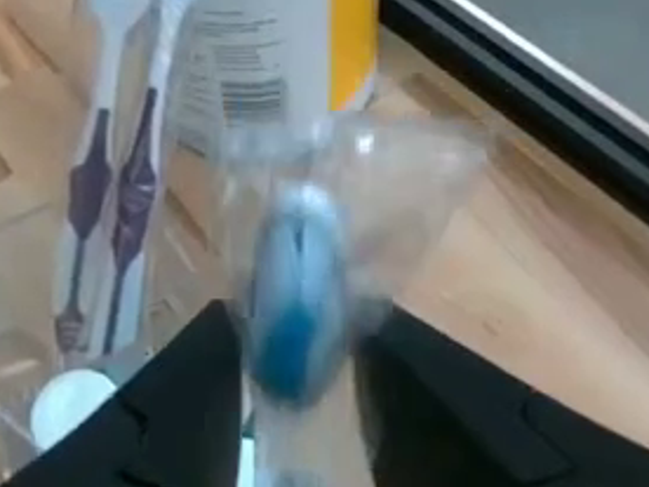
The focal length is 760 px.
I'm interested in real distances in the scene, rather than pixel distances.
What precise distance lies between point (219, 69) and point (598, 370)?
173mm

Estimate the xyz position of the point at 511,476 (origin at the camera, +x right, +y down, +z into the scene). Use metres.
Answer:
(0.015, 0.019, 0.067)

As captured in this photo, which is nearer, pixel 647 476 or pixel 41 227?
pixel 647 476

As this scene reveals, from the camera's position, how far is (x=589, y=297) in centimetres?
29.7

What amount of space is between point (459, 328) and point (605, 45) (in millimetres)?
1365

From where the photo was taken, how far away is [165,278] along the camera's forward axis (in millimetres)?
305

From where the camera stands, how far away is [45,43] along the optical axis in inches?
14.74

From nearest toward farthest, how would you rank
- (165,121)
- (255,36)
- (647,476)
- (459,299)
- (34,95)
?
(647,476), (165,121), (255,36), (459,299), (34,95)

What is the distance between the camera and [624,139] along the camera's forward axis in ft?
1.03

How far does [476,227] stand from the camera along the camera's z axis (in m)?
0.31

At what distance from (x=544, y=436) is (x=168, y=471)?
3.3cm

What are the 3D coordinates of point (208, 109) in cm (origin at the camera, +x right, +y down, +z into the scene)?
(-4.7, -5.3, 30.0)

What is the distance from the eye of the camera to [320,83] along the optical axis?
11.75 inches

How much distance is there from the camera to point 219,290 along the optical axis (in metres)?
0.30

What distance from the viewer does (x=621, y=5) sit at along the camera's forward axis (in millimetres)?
1558

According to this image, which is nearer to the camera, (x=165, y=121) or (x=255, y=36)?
(x=165, y=121)

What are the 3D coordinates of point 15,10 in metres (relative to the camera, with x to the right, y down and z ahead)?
(-0.165, -0.124, 0.388)

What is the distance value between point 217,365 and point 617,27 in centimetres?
161.4

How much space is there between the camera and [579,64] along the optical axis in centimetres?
147.9

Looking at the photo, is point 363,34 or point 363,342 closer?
point 363,342

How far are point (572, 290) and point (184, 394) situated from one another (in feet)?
0.81

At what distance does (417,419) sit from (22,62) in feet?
1.12

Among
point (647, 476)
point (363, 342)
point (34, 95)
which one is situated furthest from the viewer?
point (34, 95)
